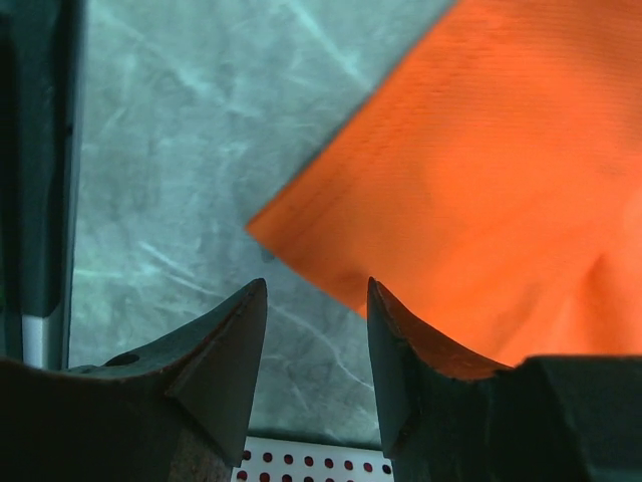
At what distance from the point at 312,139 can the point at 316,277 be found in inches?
2.31

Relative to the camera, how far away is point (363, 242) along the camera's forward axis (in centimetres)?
15.2

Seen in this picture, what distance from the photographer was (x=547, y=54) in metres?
0.12

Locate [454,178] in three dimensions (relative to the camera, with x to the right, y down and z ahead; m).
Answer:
(0.044, -0.021, 0.138)

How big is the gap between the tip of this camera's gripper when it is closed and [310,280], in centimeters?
1.4

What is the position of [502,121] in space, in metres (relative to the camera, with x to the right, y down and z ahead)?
(0.056, -0.038, 0.127)

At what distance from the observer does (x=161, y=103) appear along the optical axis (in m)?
0.12

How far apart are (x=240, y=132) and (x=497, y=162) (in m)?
0.09

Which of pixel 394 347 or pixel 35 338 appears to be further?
pixel 35 338

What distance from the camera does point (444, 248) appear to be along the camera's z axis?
0.508 feet

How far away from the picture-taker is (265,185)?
0.453ft

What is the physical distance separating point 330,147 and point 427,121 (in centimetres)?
3.2

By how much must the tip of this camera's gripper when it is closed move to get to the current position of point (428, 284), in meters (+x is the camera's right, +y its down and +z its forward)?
(0.047, 0.001, 0.016)

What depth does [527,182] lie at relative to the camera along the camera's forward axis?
0.456 ft

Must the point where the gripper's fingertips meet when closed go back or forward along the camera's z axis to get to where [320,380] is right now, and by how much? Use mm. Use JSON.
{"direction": "forward", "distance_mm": 51}

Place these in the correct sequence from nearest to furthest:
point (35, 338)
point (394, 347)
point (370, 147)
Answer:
1. point (394, 347)
2. point (370, 147)
3. point (35, 338)

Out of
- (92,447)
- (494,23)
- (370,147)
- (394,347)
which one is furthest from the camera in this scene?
(370,147)

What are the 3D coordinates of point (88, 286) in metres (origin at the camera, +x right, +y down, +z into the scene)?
(-0.099, 0.020, 0.162)

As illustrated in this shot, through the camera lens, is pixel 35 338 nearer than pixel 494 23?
No

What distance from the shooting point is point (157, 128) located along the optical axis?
0.413 feet

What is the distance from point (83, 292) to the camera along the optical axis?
0.16m

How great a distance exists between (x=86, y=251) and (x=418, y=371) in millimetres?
140

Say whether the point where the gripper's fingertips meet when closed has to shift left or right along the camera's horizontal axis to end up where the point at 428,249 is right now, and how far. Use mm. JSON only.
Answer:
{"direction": "right", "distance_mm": 44}

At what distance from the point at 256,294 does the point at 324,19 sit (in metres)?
0.09

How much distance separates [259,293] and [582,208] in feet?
0.40

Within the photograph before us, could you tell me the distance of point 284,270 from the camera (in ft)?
0.53
